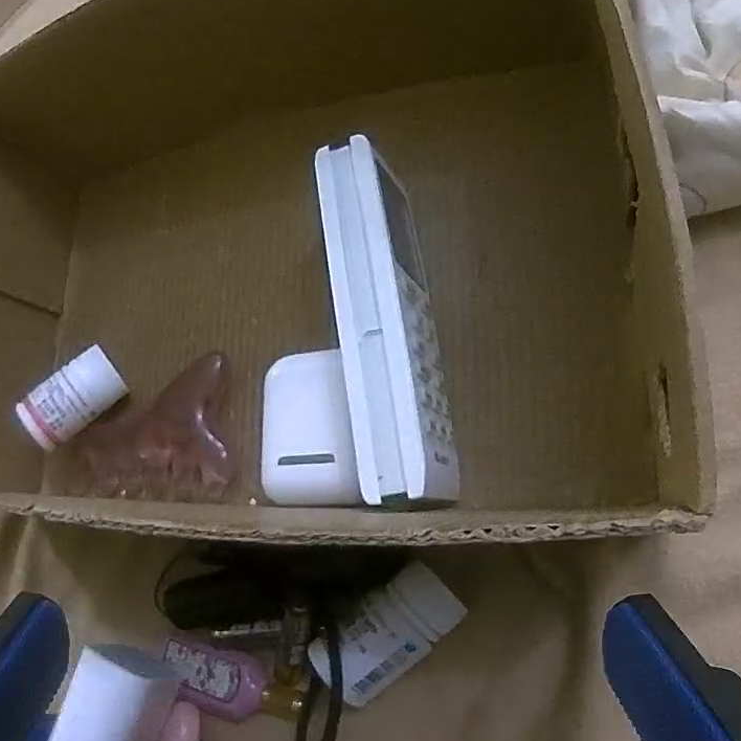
If this photo were turned upside down, which would then appear higher in it: the white labelled bottle near (399, 635) or the white calculator?
the white labelled bottle

If you average the pixel positions of the white pill bottle near (71, 405) and the white calculator, is the result to the right or left of the white calculator?
left

Suppose the white labelled bottle near (399, 635) and the white pill bottle near (71, 405) trade spots. Would the white labelled bottle near (399, 635) then be the one farther right in the image?
no

For the white labelled bottle near (399, 635) to have a larger x coordinate than the pink comb, which way must the x-axis increase across the image: right or left?
right

Suppose I rotate this shot 90° counterclockwise to make it portrait. Will the pink comb sit higher or lower in the frame than the white calculator?
lower

